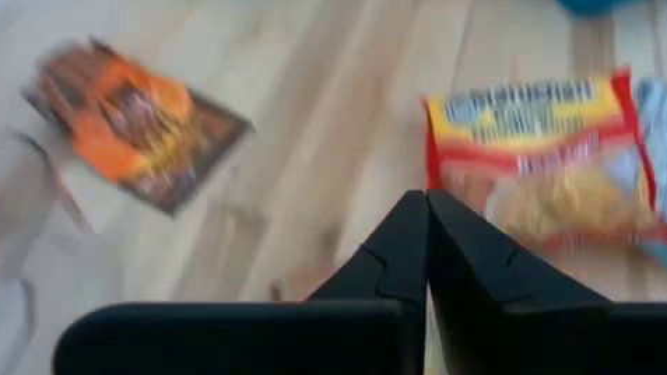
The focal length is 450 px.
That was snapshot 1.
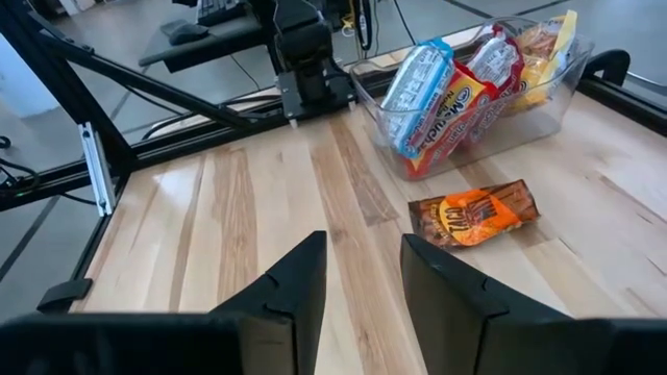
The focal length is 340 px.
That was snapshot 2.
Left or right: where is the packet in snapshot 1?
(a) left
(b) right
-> (b)
